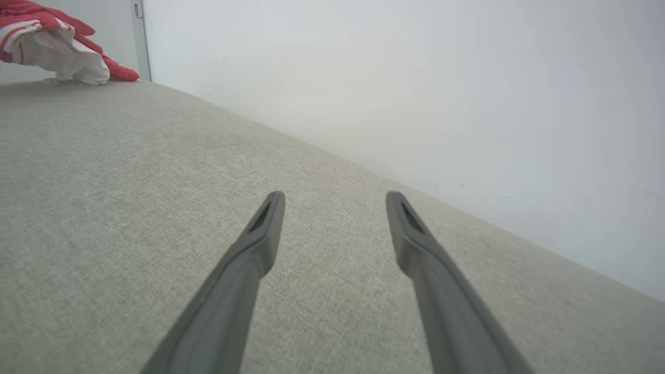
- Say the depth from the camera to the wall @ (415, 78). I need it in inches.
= 17.3
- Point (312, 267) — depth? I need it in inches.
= 6.6
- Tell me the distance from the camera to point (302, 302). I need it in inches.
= 5.7
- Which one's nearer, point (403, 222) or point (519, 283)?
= point (403, 222)
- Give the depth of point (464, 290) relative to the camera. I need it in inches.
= 2.4
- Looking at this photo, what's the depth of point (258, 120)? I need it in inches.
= 25.4
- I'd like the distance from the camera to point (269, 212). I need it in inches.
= 3.8
